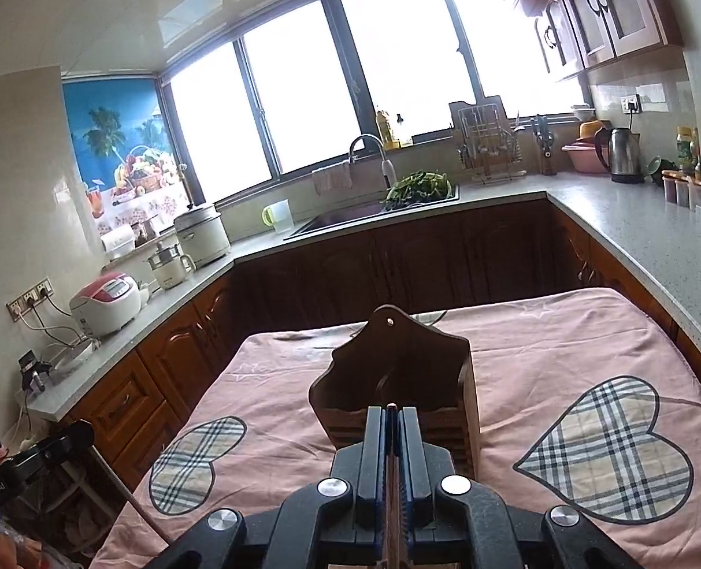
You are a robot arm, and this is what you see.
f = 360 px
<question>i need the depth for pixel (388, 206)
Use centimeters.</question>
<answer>159.7 centimeters.</answer>
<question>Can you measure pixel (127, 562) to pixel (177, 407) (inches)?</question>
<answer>38.5 inches.</answer>
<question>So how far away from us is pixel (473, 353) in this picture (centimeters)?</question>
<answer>51.7 centimeters.</answer>
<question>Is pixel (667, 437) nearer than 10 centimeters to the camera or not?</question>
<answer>Nope.</answer>
